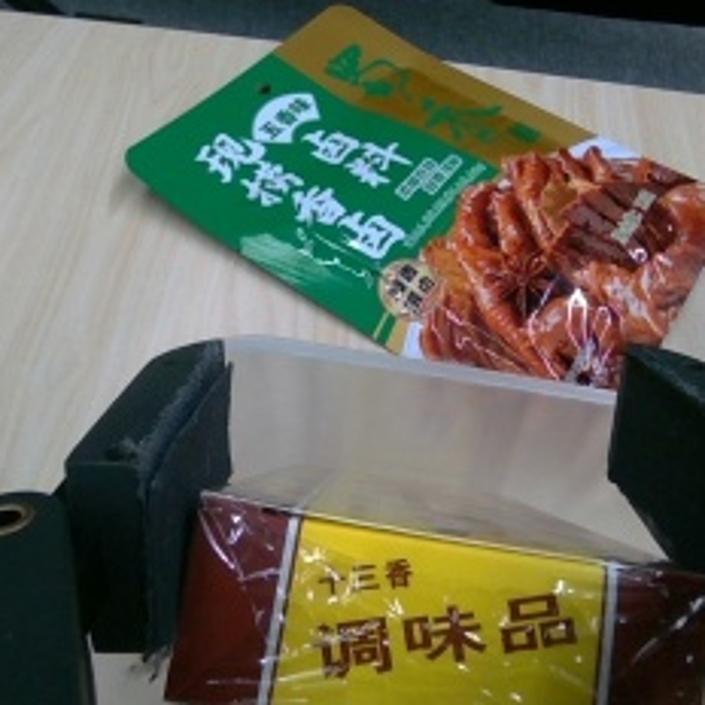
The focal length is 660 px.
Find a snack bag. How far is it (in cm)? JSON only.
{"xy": [487, 235], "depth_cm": 27.5}
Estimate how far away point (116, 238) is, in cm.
27.6
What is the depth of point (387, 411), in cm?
16.3
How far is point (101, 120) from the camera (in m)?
0.31
